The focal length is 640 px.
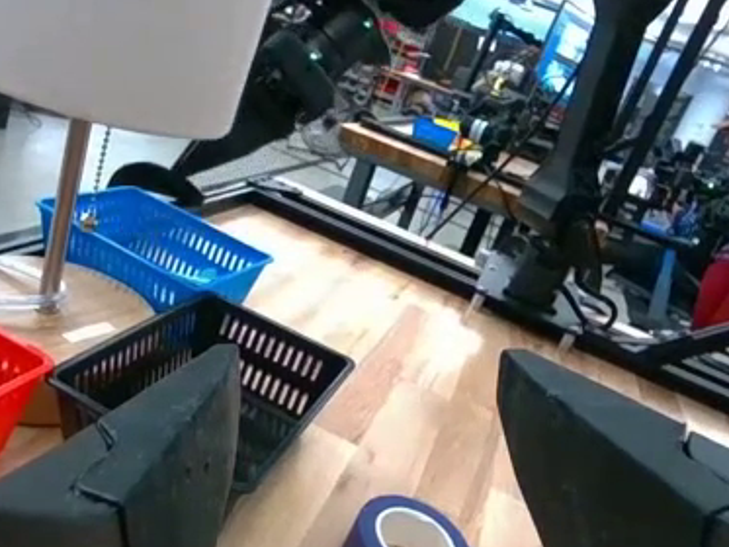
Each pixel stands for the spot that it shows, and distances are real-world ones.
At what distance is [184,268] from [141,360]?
178 millimetres

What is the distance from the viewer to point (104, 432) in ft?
0.232

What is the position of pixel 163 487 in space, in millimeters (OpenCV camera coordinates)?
(-22, 23, 67)

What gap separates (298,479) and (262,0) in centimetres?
26.6

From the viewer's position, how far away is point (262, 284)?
628 millimetres

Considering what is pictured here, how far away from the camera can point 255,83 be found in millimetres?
452

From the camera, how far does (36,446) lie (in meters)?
0.313

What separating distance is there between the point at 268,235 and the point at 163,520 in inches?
28.09

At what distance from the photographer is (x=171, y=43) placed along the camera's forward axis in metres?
0.274

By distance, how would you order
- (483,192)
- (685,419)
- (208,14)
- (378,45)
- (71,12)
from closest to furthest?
(71,12) → (208,14) → (378,45) → (685,419) → (483,192)

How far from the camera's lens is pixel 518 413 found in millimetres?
100

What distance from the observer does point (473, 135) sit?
198.2 centimetres

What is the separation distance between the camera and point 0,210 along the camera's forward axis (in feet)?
8.367

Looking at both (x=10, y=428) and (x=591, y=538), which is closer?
(x=591, y=538)

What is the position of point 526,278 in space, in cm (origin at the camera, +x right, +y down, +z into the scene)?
(18.9, 0.6, 76.4)

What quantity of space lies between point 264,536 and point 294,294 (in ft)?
1.079

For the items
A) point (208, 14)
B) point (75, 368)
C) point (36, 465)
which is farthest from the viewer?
point (75, 368)

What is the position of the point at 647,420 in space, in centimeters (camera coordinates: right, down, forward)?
(3.4, 1.8, 7.9)

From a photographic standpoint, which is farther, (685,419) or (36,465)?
(685,419)

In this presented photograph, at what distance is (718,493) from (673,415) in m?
0.716

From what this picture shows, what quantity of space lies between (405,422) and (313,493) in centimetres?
12.8

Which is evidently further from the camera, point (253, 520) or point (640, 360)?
point (640, 360)

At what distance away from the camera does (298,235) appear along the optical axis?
81.1cm
